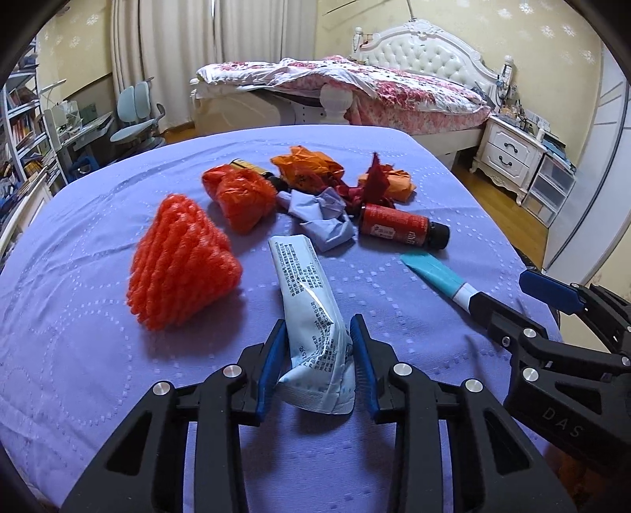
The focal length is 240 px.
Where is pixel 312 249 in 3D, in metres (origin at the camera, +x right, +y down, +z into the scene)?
(-0.002, -0.009, 0.136)

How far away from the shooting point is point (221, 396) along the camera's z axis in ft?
0.204

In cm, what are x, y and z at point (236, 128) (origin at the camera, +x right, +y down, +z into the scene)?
(-46.3, -78.2, 117.2)

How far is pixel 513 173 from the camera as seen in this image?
4.285ft

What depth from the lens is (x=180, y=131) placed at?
2.091 metres

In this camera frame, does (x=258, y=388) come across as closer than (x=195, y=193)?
Yes

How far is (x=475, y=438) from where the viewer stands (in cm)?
4.1

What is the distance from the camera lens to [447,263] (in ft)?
0.540

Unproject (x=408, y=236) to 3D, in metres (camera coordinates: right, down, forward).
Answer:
(0.066, -0.021, 0.166)

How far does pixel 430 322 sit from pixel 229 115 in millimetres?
1518

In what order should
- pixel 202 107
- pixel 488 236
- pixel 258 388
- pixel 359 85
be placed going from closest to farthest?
pixel 258 388 < pixel 488 236 < pixel 359 85 < pixel 202 107

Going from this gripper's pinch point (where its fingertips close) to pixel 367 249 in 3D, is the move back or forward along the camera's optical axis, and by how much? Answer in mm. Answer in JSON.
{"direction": "forward", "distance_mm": 42}

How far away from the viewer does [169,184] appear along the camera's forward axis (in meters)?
0.238

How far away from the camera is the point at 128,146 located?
1.698 meters

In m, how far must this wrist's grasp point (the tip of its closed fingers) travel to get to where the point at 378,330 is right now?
0.035

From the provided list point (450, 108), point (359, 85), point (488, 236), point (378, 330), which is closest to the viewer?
point (378, 330)

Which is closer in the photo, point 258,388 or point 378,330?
point 258,388

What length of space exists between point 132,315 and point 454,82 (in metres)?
2.609

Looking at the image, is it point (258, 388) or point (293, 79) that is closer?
point (258, 388)

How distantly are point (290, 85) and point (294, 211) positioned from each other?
0.670 meters

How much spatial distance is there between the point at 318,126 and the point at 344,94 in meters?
0.292

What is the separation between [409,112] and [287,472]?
1.058 m

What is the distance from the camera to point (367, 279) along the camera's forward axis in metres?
0.155

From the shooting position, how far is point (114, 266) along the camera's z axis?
0.506 feet

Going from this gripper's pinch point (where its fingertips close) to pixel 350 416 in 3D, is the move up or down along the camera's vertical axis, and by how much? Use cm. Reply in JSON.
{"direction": "down", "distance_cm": 3.8}

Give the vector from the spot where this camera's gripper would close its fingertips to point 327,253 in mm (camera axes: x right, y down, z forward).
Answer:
(8, -43, 40)

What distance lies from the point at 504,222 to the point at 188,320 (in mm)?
1725
